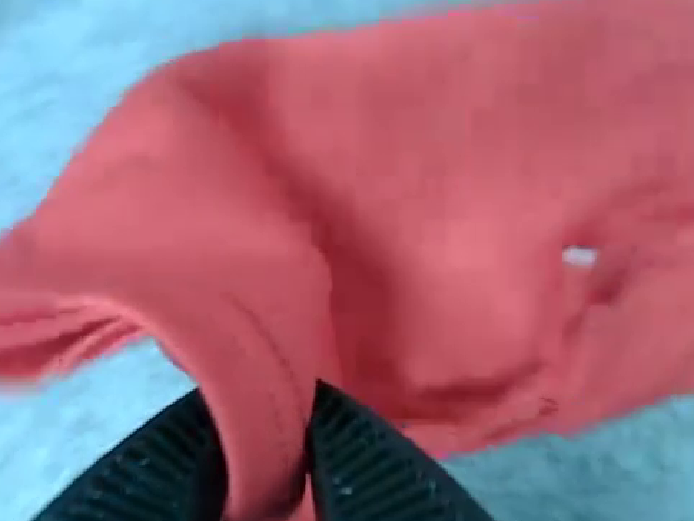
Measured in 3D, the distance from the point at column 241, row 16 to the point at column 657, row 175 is 5.0 inches.
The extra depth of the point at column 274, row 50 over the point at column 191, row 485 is 3.4 inches.
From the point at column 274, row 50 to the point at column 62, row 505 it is 5.1 inches.
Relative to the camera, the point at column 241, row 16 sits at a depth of 7.8 inches.
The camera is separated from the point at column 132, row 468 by 3.7 inches.
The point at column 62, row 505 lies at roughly 3.3 inches from the camera.
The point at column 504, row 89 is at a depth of 7.1 inches.
